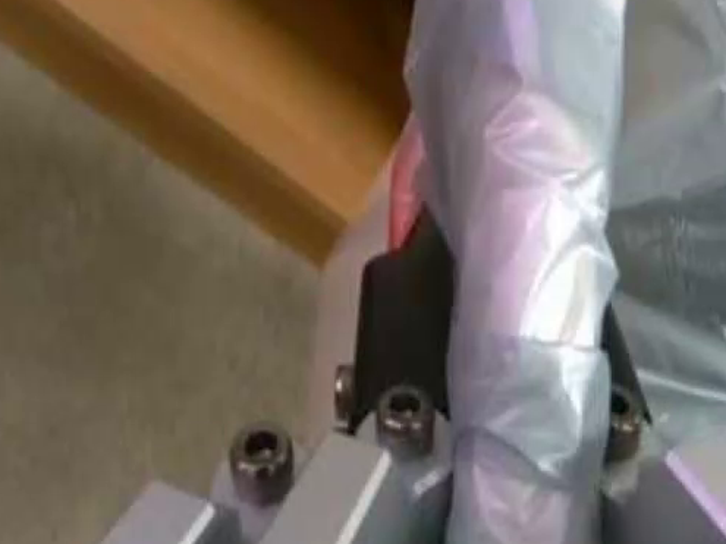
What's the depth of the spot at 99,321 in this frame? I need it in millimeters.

440 millimeters

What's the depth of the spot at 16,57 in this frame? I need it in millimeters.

457 millimeters

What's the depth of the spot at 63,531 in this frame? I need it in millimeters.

398 millimeters

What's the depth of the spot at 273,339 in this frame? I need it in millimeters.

506 millimeters

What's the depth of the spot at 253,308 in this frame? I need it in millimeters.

504 millimeters

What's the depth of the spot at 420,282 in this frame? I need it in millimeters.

122 millimeters

